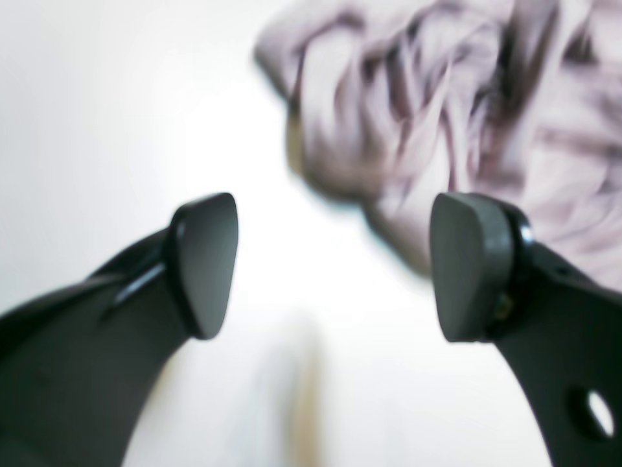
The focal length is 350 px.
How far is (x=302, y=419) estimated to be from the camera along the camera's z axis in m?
0.183

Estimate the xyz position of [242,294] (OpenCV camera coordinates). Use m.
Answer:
(-0.036, 0.033, 0.193)

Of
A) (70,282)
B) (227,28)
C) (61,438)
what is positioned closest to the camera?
(61,438)

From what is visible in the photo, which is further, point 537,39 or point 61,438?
point 537,39

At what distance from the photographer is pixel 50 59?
0.203m

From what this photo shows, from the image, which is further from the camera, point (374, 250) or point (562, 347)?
point (374, 250)

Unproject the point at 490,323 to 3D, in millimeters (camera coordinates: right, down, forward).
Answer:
(43, 21, 81)

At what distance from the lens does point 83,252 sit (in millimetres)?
181

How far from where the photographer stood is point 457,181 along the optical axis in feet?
0.713

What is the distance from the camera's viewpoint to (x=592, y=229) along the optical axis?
0.822 ft

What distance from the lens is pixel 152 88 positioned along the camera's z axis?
210mm

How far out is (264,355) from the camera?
0.613 ft

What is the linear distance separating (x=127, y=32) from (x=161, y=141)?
72 millimetres

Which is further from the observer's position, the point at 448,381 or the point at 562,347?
the point at 448,381

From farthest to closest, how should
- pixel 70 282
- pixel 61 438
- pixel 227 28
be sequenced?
pixel 227 28, pixel 70 282, pixel 61 438

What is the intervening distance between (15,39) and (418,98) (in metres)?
0.225

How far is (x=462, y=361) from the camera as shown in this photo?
0.210 meters

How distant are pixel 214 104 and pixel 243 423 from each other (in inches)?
6.98

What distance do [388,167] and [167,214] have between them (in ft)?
0.407

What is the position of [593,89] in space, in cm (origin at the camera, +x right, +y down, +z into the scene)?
(20.9, -10.7, 24.4)

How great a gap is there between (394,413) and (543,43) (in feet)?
0.787

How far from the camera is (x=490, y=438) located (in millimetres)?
202

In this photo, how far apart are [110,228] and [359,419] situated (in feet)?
0.542
